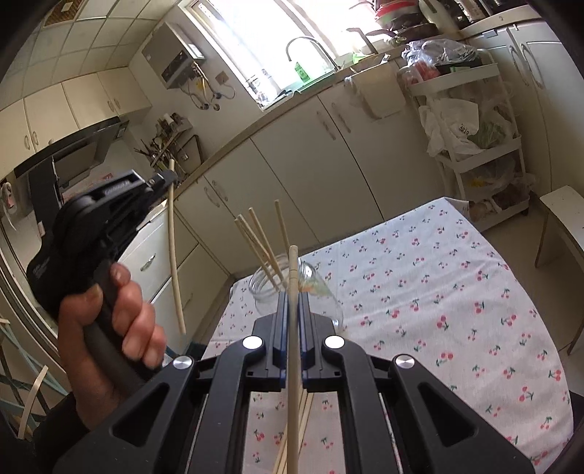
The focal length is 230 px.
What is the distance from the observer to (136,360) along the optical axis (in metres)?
0.108

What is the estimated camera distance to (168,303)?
1.124 m

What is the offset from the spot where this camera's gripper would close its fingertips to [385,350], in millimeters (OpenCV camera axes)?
(101, 81, 87)

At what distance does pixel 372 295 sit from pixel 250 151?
939mm

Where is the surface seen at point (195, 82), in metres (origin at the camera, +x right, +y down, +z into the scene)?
(-0.751, -1.230, 1.260)

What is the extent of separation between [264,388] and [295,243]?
1.225 m

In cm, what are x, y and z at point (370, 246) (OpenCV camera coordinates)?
(13.3, 0.4, 37.7)

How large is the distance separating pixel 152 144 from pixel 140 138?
18.4cm

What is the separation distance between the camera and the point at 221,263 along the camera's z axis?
156.2 cm

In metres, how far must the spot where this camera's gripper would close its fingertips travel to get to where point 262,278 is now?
0.134

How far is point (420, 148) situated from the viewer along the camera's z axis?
77.2 cm

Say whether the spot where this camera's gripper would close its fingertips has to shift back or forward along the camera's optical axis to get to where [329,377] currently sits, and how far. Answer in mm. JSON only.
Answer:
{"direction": "back", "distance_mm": 67}

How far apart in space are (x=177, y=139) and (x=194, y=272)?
1091mm

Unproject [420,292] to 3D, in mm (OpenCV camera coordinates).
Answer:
(158, 61, 245)

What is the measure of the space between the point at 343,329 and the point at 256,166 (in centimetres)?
95.2

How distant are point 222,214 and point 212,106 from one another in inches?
34.94

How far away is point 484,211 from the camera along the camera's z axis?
2.078ft

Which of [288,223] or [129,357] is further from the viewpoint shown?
[288,223]

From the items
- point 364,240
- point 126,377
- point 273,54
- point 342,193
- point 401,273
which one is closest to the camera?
point 126,377

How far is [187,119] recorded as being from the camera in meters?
1.470

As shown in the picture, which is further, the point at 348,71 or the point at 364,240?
the point at 348,71

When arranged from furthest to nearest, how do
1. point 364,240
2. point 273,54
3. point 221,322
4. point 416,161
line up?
point 273,54, point 416,161, point 221,322, point 364,240

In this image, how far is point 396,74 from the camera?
0.559 meters

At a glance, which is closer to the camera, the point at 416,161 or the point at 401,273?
the point at 401,273

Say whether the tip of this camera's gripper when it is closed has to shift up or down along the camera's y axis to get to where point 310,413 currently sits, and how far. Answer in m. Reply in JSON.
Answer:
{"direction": "down", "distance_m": 0.150}

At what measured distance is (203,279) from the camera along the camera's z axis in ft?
4.602

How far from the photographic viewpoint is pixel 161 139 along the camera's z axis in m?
1.493
